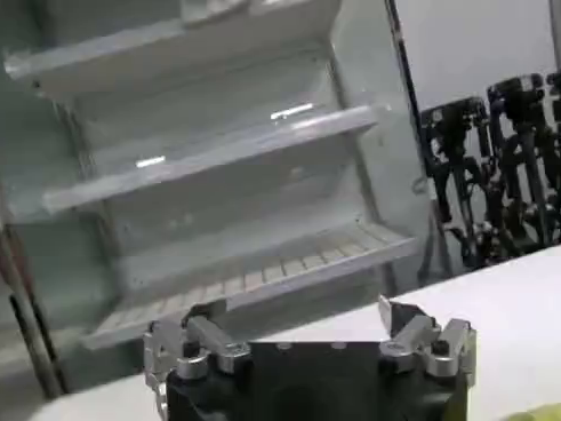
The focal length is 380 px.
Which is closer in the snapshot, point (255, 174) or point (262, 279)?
point (262, 279)

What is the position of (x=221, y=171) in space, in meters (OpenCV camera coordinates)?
(-0.205, -0.136, 1.305)

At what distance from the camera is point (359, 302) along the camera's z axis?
4.404 ft

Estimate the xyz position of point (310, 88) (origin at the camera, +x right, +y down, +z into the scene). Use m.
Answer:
(0.105, -0.430, 1.340)

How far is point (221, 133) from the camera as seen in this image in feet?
4.301

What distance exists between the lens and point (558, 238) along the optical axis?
1175mm

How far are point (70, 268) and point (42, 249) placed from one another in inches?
4.85

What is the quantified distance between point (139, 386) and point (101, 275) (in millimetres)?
817

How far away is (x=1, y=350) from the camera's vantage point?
1031mm

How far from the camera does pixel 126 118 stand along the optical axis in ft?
4.172

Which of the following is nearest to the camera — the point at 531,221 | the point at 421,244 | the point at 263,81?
the point at 421,244

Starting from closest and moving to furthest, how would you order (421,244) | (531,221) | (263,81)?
(421,244)
(531,221)
(263,81)

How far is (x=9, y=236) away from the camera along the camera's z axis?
0.818 meters

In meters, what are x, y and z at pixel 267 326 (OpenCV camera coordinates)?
(-0.044, 0.408, 1.321)

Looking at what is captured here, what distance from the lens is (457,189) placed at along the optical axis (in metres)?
1.127

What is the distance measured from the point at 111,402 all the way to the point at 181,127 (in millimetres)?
986

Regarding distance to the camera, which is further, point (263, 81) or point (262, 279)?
point (263, 81)

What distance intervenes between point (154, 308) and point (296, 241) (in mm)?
513

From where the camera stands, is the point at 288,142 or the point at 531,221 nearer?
the point at 288,142

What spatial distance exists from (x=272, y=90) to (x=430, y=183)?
680mm

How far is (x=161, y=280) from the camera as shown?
129.0cm

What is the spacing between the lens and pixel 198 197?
1302 millimetres

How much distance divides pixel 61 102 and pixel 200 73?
44.6cm
